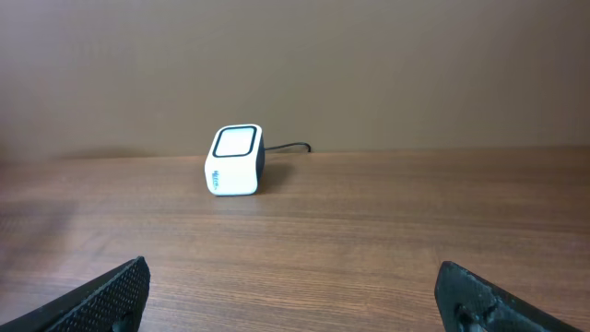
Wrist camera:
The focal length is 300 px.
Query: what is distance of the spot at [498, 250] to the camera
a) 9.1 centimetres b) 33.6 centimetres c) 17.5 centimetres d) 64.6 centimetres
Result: b)
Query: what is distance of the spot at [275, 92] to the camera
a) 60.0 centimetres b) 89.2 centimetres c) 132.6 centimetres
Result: a)
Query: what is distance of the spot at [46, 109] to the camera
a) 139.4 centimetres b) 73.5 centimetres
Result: b)
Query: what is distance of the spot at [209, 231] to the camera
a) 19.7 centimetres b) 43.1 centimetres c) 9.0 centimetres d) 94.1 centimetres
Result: b)
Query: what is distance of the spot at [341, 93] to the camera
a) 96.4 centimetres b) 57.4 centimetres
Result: b)
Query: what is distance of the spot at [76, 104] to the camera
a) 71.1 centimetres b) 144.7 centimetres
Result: a)
